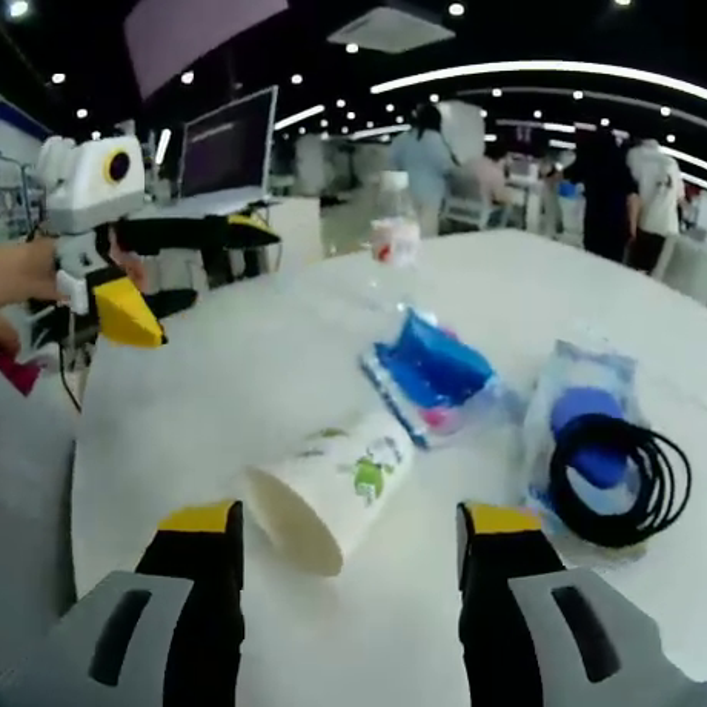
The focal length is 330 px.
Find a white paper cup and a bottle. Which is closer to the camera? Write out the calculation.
White paper cup: pixel (315, 500), depth ≈ 12.6 cm
Bottle: pixel (394, 242), depth ≈ 36.1 cm
Compare the depths: 12.6 < 36.1
Closer to the camera: white paper cup
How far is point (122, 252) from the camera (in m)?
0.199
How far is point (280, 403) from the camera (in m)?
0.274
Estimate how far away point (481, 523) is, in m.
0.087
